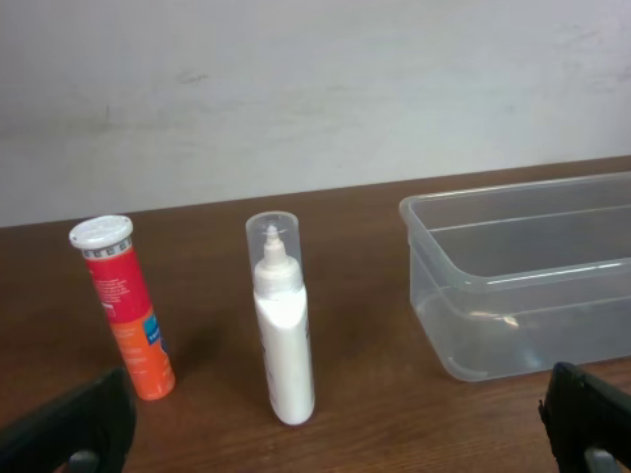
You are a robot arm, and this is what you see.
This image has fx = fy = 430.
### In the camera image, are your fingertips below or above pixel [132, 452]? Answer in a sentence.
In the camera image, the fingertips are above pixel [132, 452].

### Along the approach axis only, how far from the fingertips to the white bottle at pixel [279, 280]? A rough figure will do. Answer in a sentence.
Projected onto the approach axis, the distance from the fingertips to the white bottle at pixel [279, 280] comes to 13 cm.

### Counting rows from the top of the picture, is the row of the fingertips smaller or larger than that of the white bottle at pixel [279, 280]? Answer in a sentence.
The row number is larger for the fingertips.

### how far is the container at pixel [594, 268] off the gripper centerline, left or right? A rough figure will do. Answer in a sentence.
I need to move sideways to line up with the container at pixel [594, 268], and the move is 16 cm to the right.

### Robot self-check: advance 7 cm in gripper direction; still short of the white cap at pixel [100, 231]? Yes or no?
Yes

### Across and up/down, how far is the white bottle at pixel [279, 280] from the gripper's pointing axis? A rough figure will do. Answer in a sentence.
It's 3 cm to the left and 5 cm down in the gripper's frame.

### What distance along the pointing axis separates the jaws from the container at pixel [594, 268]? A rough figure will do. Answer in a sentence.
To be level with the container at pixel [594, 268], the gripper must still advance 16 cm.

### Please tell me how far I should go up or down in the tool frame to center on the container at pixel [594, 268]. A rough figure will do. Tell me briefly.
It's 6 cm down.

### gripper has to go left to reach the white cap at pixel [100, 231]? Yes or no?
Yes

